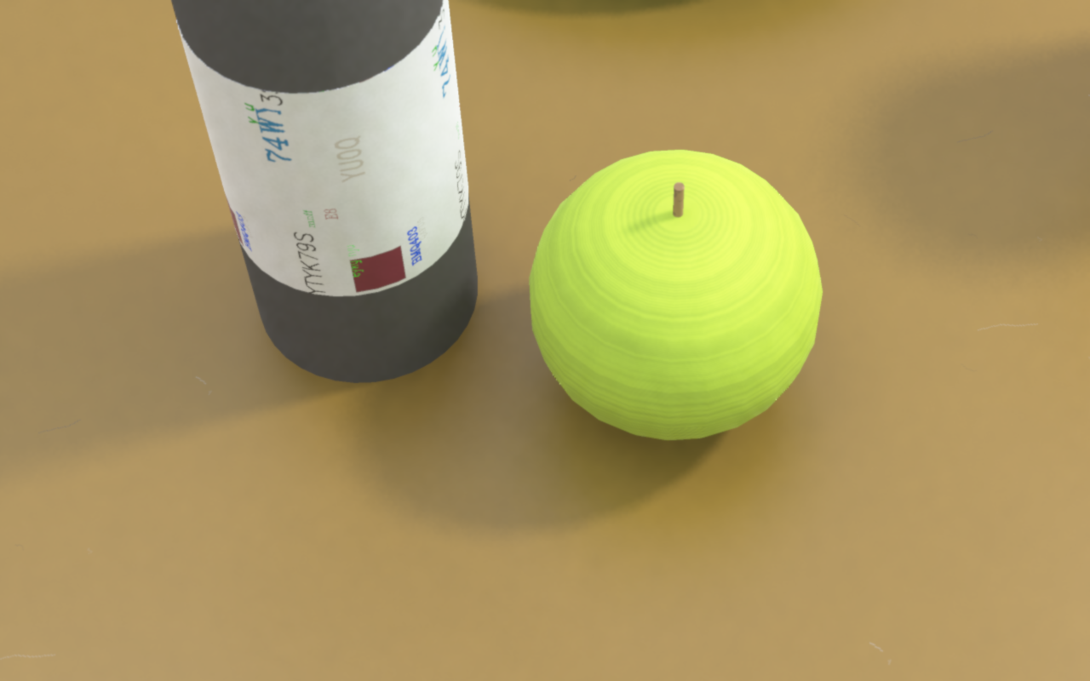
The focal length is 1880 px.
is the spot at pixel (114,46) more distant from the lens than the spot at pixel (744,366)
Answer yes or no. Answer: Yes.
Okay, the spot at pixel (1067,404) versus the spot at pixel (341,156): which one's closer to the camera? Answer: The spot at pixel (341,156).
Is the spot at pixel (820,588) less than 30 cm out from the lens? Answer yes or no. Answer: No.
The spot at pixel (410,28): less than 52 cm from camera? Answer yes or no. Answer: Yes.
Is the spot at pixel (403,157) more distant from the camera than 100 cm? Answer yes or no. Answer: No.
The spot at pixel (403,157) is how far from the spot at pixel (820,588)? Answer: 14.6 cm.
